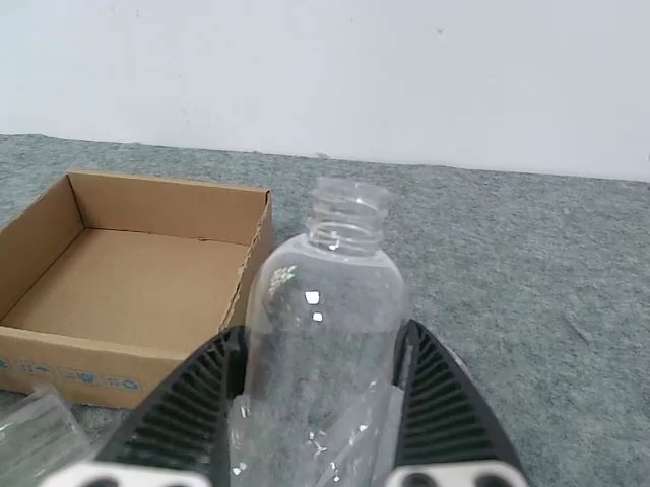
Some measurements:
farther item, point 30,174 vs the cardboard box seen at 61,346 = Point 30,174
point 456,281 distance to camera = 350mm
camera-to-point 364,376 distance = 124mm
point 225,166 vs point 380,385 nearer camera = Point 380,385
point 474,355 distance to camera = 296mm
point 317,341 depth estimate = 119mm
